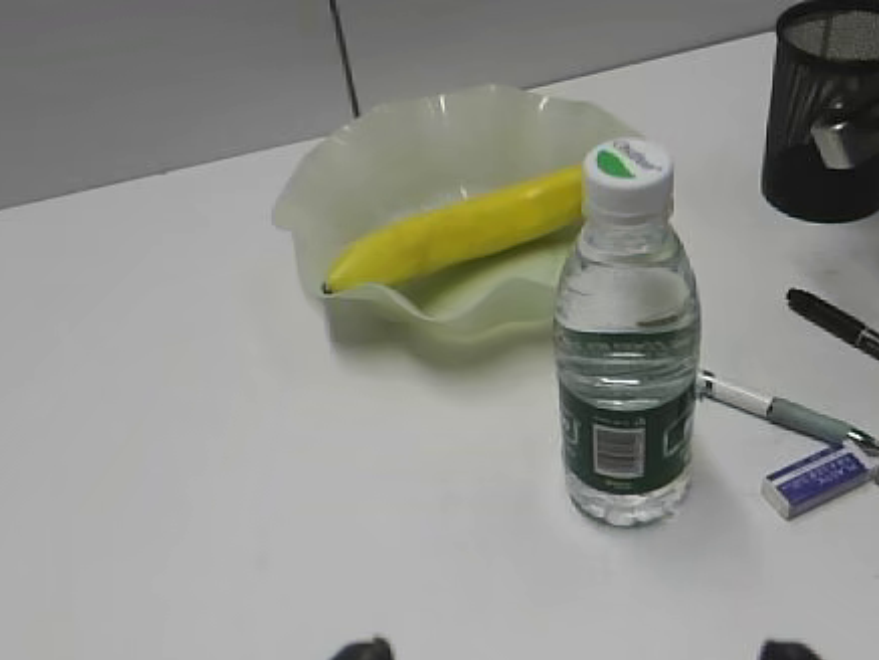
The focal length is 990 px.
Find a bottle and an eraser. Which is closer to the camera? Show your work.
Bottle: at (626, 312), depth: about 36.3 cm
Eraser: at (805, 483), depth: about 44.5 cm
Depths: 36.3 < 44.5
Closer to the camera: bottle
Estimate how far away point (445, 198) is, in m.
0.625
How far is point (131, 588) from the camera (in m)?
0.439
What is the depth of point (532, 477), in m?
0.470
